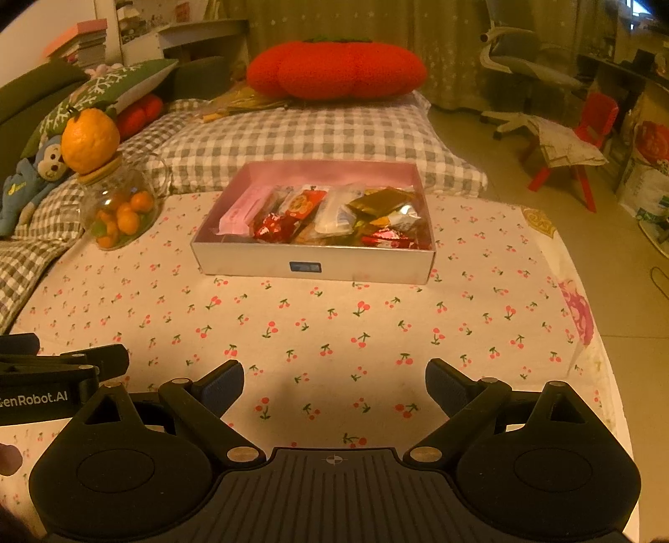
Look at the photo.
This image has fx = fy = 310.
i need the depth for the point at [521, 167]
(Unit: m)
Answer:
approximately 1.206 m
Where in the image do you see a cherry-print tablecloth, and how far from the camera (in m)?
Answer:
[334, 326], 0.283 m
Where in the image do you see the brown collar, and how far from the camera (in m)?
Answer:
not visible
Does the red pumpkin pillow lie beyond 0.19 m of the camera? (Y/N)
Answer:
Y
